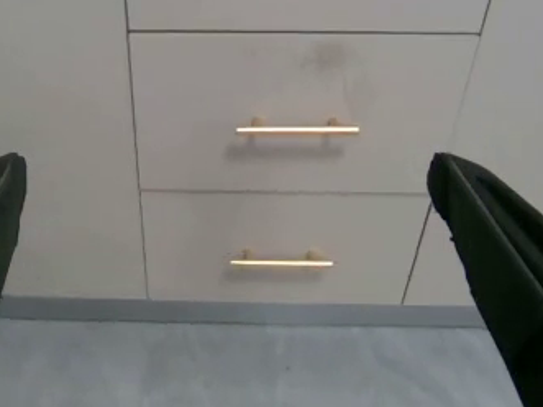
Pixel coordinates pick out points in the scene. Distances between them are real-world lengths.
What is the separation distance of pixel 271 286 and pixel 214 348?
0.456ft

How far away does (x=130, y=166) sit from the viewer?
0.689 meters

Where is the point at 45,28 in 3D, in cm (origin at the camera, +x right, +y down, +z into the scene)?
(-25.6, -19.8, 56.6)

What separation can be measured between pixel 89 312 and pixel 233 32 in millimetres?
525

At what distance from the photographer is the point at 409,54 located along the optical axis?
0.641 m

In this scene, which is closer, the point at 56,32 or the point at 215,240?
the point at 56,32

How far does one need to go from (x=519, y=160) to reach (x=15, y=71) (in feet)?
2.132

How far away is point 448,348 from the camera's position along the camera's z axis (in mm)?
921

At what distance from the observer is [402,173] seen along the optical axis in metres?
0.741

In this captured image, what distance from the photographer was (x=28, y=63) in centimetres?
58.7

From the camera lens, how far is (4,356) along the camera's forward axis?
2.657 feet

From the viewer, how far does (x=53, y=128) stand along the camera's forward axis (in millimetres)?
643

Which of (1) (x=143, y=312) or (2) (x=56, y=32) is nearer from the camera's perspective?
(2) (x=56, y=32)

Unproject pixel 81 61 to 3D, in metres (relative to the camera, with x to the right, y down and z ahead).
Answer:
(-0.222, -0.166, 0.593)

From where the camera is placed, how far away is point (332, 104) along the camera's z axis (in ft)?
2.188

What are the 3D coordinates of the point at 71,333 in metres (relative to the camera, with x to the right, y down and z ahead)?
(-0.330, 0.215, 0.851)

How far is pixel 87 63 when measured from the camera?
1.955 ft

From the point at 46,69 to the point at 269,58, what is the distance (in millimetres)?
264

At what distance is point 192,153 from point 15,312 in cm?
43.6

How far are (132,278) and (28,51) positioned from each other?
379 millimetres
